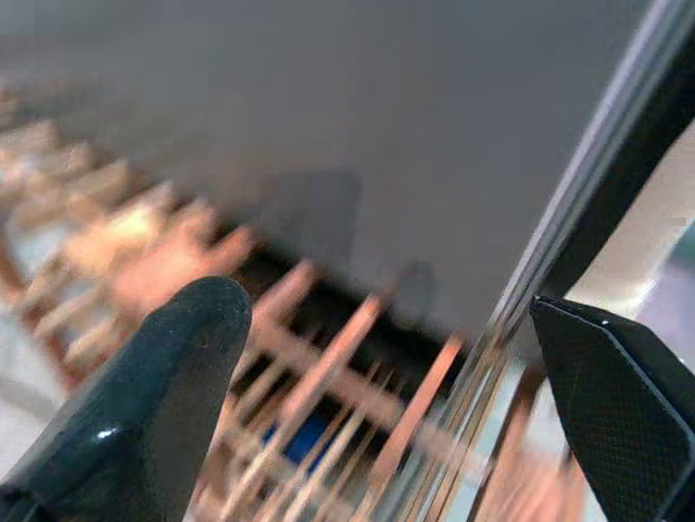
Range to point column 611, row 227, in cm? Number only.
15.0
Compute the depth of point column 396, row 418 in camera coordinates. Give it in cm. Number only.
21.3
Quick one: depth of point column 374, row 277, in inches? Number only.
9.2
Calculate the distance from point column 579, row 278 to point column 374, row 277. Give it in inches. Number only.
3.9
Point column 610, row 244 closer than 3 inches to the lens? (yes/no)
No
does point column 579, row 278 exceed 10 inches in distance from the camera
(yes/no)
No
